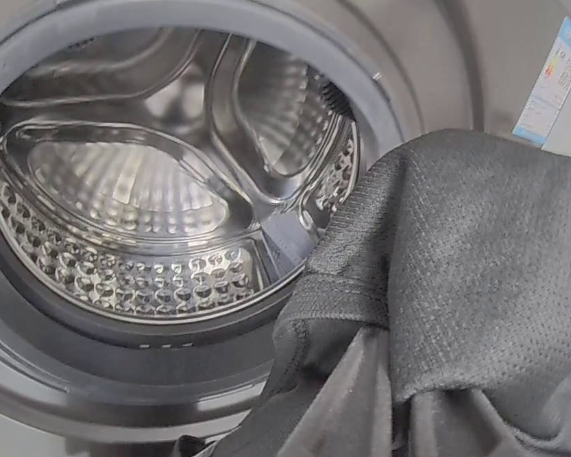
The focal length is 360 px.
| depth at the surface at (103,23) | 13.8 cm |
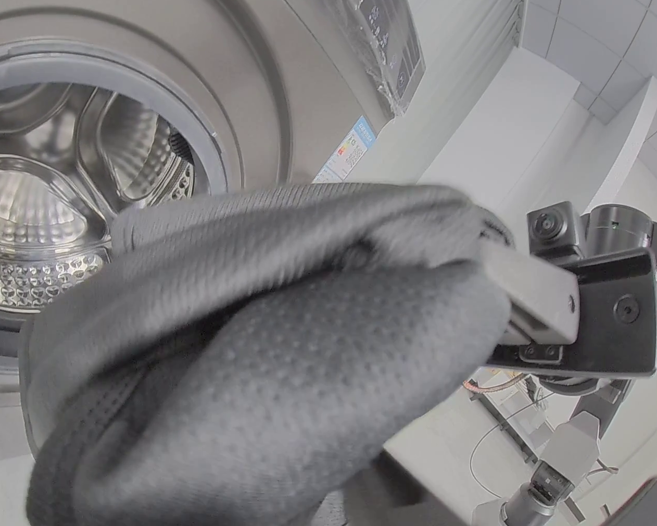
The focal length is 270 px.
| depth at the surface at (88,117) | 27.7 cm |
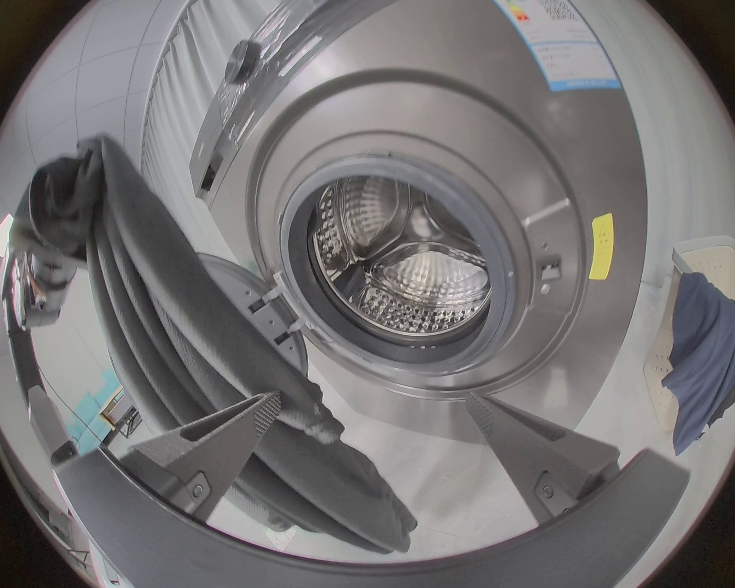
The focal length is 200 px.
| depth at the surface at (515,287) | 15.9 cm |
